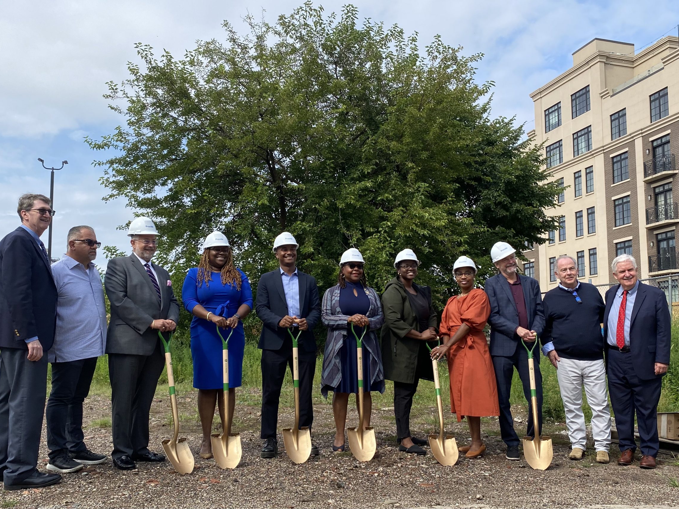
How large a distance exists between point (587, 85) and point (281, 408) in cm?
3565

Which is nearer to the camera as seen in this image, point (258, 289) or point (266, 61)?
point (258, 289)

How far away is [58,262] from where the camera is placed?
530 cm

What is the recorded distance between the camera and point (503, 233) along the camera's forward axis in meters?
21.3

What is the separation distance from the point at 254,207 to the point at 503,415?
1241cm

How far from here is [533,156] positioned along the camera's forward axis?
22.9 metres

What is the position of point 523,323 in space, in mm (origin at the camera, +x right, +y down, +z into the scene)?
(1825, 683, 5984)

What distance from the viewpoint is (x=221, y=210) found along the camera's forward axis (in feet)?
60.2

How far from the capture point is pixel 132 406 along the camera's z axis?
18.2 ft

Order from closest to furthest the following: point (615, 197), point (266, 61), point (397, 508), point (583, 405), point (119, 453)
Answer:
point (397, 508)
point (119, 453)
point (583, 405)
point (266, 61)
point (615, 197)

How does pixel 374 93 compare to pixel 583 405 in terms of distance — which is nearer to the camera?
pixel 583 405

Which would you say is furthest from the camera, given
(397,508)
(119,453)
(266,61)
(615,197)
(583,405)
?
(615,197)

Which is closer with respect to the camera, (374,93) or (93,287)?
(93,287)

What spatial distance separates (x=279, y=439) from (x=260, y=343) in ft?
4.74

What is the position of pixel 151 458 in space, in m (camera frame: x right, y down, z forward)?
(-1.76, 1.92, 5.61)

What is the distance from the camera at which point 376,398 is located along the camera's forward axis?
1030 cm

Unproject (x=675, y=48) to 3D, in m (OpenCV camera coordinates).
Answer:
(18.66, -11.45, 33.55)

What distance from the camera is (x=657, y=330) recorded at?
581cm

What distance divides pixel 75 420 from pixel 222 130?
45.6 ft

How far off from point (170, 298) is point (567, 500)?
3.82 meters

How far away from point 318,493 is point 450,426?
3.57 metres

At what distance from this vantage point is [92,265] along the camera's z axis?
5604mm

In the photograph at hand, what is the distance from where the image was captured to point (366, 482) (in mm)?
5000
